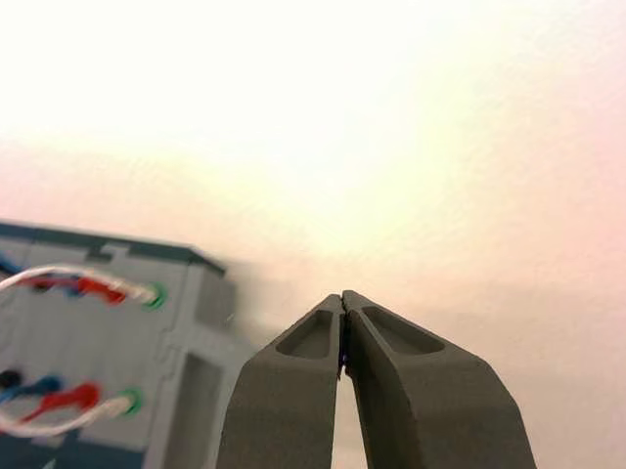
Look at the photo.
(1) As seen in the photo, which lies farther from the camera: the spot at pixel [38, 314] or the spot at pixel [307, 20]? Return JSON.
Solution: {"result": "spot at pixel [307, 20]"}
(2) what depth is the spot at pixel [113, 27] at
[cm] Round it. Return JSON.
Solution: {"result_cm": 40}
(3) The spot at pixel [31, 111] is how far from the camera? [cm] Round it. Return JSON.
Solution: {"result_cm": 38}
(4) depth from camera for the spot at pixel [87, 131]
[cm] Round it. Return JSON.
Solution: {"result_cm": 37}
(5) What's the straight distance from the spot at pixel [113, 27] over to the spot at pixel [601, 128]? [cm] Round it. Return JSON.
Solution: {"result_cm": 44}
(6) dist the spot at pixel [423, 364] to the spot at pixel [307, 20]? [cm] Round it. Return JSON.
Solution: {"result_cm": 38}
